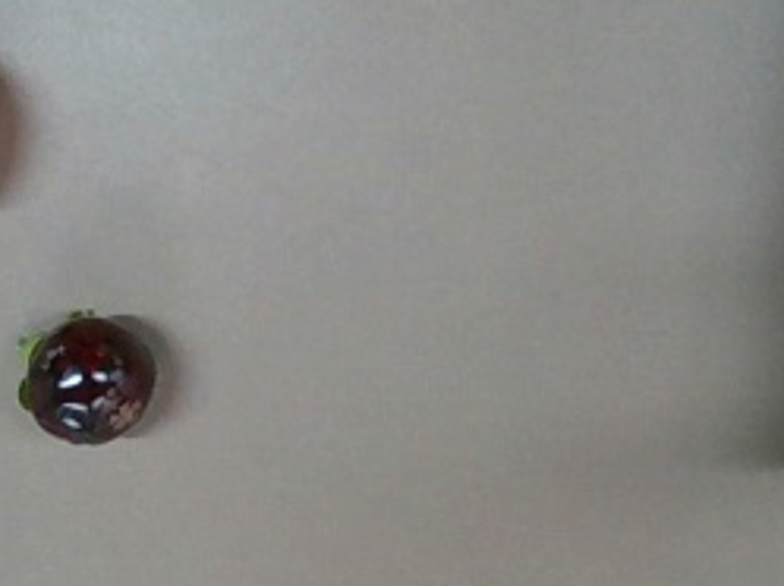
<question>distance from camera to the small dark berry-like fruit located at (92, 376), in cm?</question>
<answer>56.3 centimeters.</answer>
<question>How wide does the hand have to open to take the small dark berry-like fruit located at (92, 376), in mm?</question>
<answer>61 millimeters.</answer>
